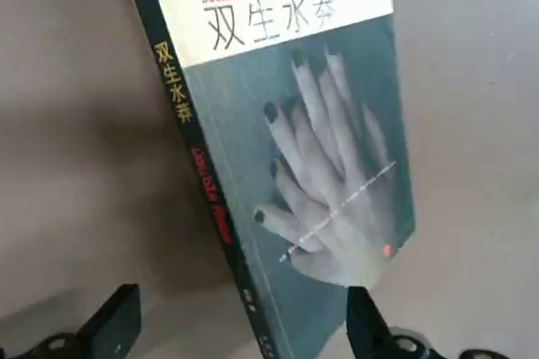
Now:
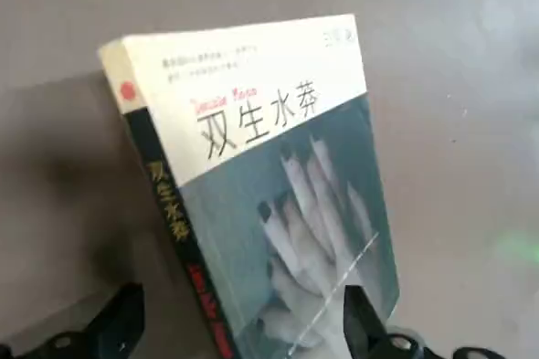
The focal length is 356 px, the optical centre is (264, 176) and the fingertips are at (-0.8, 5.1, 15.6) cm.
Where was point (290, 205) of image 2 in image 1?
[298, 113]
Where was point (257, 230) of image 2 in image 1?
[262, 129]
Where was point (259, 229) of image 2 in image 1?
[264, 129]
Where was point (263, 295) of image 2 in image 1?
[265, 191]
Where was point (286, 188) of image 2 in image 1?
[295, 95]
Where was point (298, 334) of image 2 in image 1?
[299, 236]
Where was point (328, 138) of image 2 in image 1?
[345, 54]
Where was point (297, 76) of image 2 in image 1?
out of view
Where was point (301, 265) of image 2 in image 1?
[308, 173]
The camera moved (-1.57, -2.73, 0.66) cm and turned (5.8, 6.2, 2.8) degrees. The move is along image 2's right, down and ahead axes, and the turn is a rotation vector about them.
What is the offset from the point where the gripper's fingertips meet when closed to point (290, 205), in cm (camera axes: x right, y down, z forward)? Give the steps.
Same point in image 1: (298, 113)
Lens distortion: small
Without the rotation = (298, 113) rotated by (-5.8, -6.2, -2.8) degrees = (257, 149)
Shift in y = 149 - 205 = -56 px
Pixels from centre = 149 - 176 = -27 px
Depth = (focal length · move down - pixels from centre · move ahead) / shift = (356 · (-2.73) - (-27) · 0.66) / (-56) = (-971.88 - (-17.82)) / (-56) = -954.06 / (-56) = 17.0 cm
Right of the camera = (x - centre x) · depth / focal length = (290 - 264) · 17.0 / 356 = 1.2 cm
Down from the camera = (y - centre y) · depth / focal length = (205 - 176) · 17.0 / 356 = 1.4 cm
From the fingertips = (right, down, depth) - fingertips = (1.2, 1.4, 17.0) - (-0.8, 5.1, 15.6) = (2.0, -3.7, 1.4) cm
Would the fingertips close on that exact spot? no
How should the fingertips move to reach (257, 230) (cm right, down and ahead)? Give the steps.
Same point in image 1: (262, 129)
Lens distortion: small
Without the rotation = (262, 129) rotated by (-5.8, -6.2, -2.8) degrees = (222, 166)
Shift in y = 166 - 230 = -64 px
Pixels from centre = 166 - 176 = -10 px
Depth = (focal length · move down - pixels from centre · move ahead) / shift = (356 · (-2.73) - (-10) · 0.66) / (-64) = (-971.88 - (-6.6)) / (-64) = -965.28 / (-64) = 15.1 cm
Right of the camera = (x - centre x) · depth / focal length = (257 - 264) · 15.1 / 356 = -0.3 cm
Down from the camera = (y - centre y) · depth / focal length = (230 - 176) · 15.1 / 356 = 2.3 cm
From the fingertips = (right, down, depth) - fingertips = (-0.3, 2.3, 15.1) - (-0.8, 5.1, 15.6) = (0.5, -2.8, -0.5) cm
Would the fingertips close on that exact spot? no
